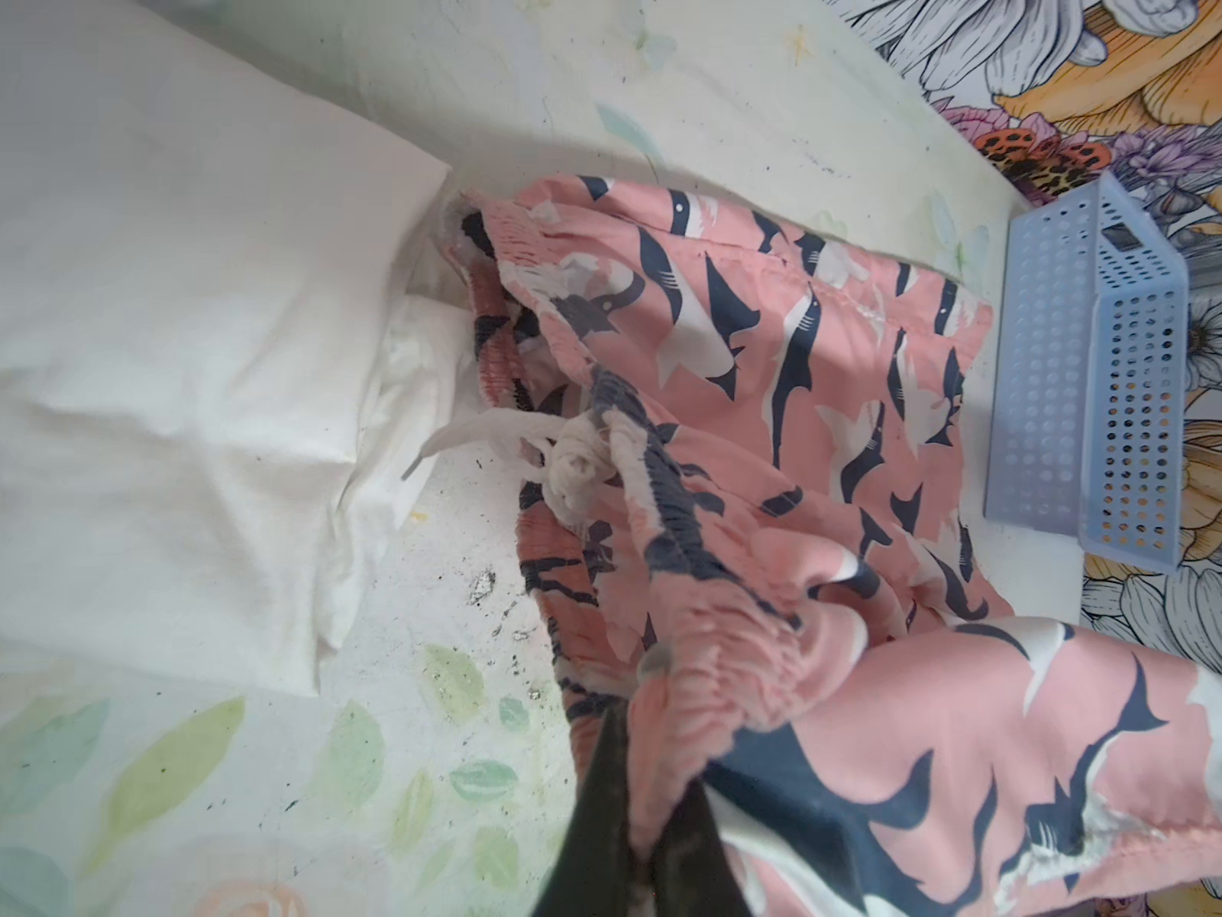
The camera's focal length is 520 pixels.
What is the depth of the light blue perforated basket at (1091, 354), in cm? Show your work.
Physical size ≈ 33.1 cm
Edge pixels: (1080, 542), (1104, 175)
Size in the image = √((1104 - 1080)² + (542 - 175)²) = 368 px
Depth = focal length × physical size / size in the image = 520 × 33.1 / 368 = 46.8 cm
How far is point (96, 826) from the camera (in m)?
0.20
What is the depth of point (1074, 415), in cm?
47.1
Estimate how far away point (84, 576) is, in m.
0.17
